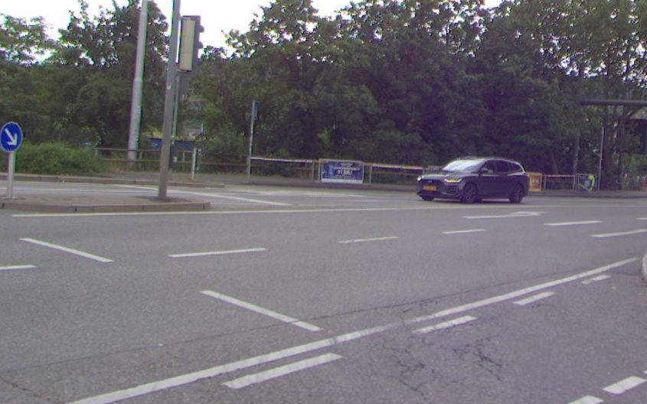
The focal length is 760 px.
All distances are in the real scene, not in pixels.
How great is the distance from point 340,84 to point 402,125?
5535mm

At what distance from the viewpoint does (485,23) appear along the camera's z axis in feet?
135

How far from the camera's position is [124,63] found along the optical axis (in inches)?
1374

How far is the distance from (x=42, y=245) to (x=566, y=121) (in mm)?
37454

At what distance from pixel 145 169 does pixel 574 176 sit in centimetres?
2527

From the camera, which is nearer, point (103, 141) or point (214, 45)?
point (103, 141)

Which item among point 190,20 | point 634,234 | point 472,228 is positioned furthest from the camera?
point 634,234

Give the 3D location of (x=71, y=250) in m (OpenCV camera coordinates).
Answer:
(-2.58, 0.48, 8.68)

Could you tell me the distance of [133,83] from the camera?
35594 mm

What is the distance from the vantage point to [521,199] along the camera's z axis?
80.9ft

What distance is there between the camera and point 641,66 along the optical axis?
44.9 m

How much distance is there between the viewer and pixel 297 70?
1432 inches

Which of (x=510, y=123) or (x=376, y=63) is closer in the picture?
(x=376, y=63)

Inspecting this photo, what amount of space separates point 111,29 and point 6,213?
25.3 meters

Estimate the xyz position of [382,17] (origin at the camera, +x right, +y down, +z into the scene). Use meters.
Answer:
(2.93, -8.86, 37.38)

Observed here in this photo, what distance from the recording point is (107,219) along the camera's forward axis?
11.5 m

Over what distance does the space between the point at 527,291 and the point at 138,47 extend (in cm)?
3038

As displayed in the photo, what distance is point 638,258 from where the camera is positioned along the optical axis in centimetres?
1197

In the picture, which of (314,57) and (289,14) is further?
(289,14)

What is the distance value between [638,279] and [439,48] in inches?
1332

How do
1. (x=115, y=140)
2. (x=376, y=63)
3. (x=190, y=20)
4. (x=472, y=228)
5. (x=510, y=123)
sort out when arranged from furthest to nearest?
(x=510, y=123)
(x=376, y=63)
(x=115, y=140)
(x=472, y=228)
(x=190, y=20)

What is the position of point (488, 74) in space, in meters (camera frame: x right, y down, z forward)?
(10.19, -7.59, 45.68)

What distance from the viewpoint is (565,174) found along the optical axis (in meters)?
45.8
